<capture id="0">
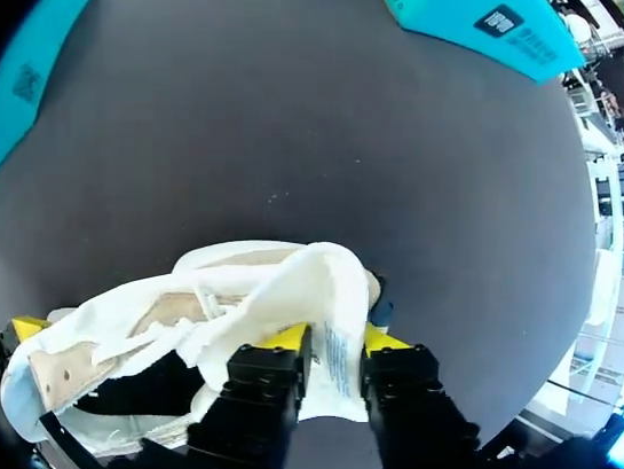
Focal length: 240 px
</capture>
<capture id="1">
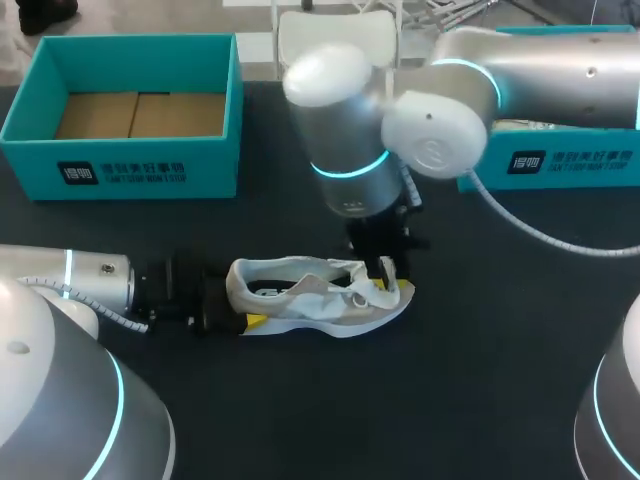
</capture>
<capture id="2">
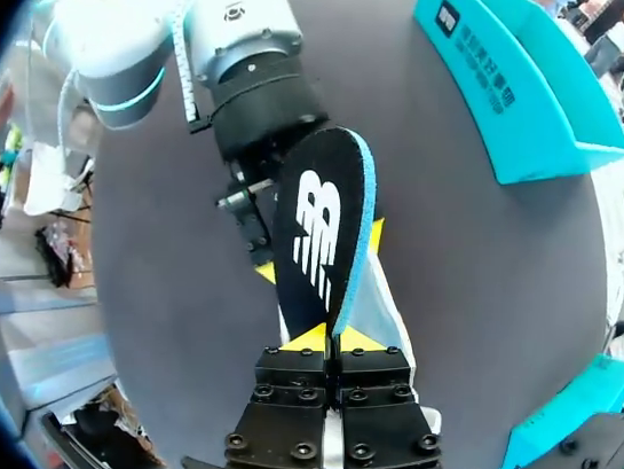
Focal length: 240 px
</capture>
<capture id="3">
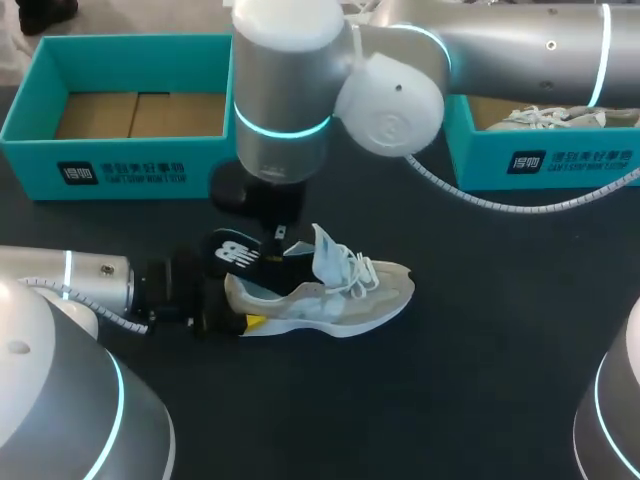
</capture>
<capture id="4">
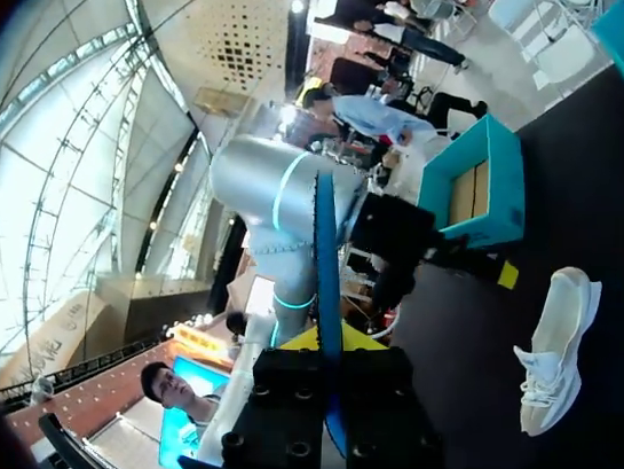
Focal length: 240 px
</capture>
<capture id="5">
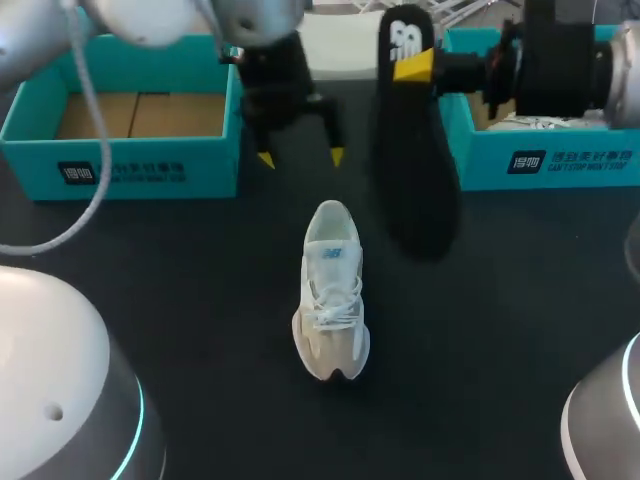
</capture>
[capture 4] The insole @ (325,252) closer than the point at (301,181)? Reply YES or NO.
YES

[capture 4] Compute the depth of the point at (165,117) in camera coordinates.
The camera is separated from the point at (165,117) by 4420 mm.

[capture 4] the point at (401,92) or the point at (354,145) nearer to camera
Of the point at (401,92) and the point at (354,145), nearest the camera position is the point at (401,92).

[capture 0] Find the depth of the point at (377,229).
Seen from the camera, the point at (377,229) lies at a depth of 166 mm.

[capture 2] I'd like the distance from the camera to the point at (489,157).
The point at (489,157) sits 249 mm from the camera.

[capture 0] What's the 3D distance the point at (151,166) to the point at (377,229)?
The point at (377,229) lies at a distance from the point at (151,166) of about 166 mm.

